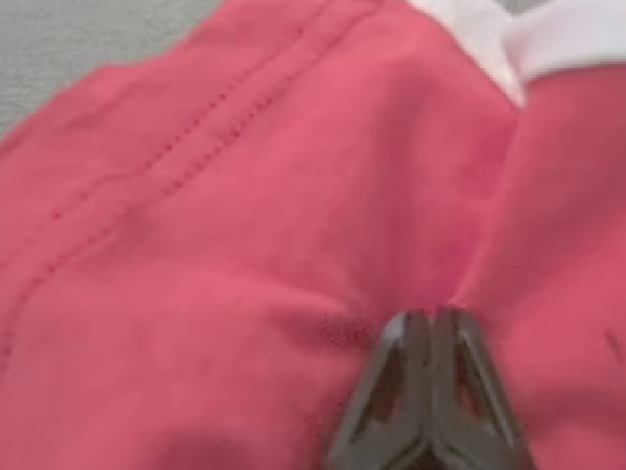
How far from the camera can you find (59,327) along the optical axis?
88mm

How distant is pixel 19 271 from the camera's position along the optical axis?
0.095m

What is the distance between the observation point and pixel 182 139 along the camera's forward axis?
0.104 metres

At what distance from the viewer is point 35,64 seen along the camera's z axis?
215 mm

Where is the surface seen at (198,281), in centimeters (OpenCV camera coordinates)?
(-1.4, 0.6, 9.0)

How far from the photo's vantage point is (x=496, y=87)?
0.109m

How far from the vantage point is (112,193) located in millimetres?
98

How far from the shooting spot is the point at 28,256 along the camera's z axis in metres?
0.096

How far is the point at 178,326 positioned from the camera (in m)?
0.084

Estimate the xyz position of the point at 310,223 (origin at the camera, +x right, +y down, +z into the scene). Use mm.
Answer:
(0, -1, 97)

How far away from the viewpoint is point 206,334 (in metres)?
0.085

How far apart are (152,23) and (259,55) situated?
110 millimetres

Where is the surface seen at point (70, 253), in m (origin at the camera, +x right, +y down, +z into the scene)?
(-0.029, 0.003, 0.092)
